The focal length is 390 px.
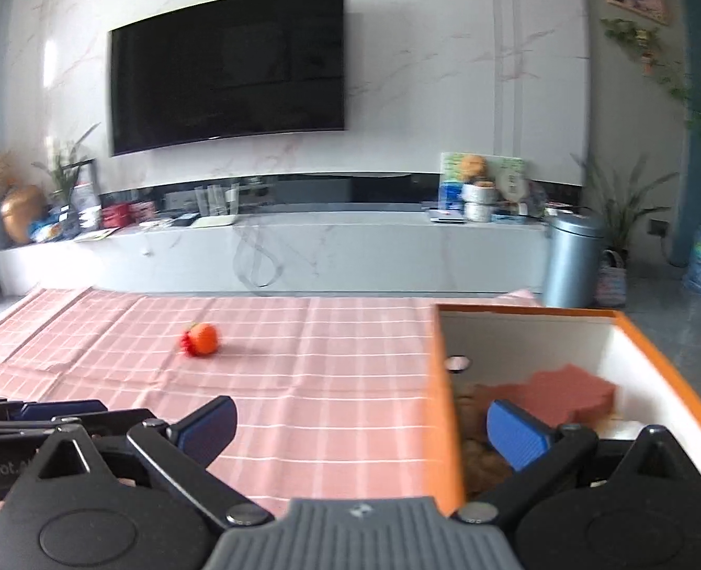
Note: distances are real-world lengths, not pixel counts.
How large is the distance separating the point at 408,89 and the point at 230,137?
2.710 ft

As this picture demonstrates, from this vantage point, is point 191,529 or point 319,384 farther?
point 319,384

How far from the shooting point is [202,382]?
0.450 meters

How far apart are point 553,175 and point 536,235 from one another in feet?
1.304

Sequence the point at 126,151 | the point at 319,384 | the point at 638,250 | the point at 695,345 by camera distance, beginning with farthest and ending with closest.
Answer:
the point at 638,250 > the point at 126,151 > the point at 695,345 > the point at 319,384

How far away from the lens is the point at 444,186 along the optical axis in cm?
174.2

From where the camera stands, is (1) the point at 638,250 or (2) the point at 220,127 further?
(1) the point at 638,250

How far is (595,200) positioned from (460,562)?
2.145 meters

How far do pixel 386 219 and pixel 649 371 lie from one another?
57.24 inches

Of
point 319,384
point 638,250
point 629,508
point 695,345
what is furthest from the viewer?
point 638,250

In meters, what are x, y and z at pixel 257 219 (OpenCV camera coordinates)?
(-0.415, -0.295, 1.702)

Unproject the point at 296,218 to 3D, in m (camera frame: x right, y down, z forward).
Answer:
(-0.240, -0.295, 1.716)

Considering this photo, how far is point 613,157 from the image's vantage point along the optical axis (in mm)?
1633

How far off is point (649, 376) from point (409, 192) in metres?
1.604

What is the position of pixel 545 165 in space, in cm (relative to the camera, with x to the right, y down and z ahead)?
(93.8, -59.6, 168.4)

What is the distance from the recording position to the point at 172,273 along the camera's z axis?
1.721 metres

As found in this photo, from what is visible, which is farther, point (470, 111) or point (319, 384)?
point (470, 111)

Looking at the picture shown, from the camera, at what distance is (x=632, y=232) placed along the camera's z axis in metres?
1.767

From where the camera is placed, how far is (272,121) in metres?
1.601

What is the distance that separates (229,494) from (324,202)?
5.999 ft

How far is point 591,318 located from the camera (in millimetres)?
357

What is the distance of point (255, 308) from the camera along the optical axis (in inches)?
25.17

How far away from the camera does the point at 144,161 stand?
1.795 meters
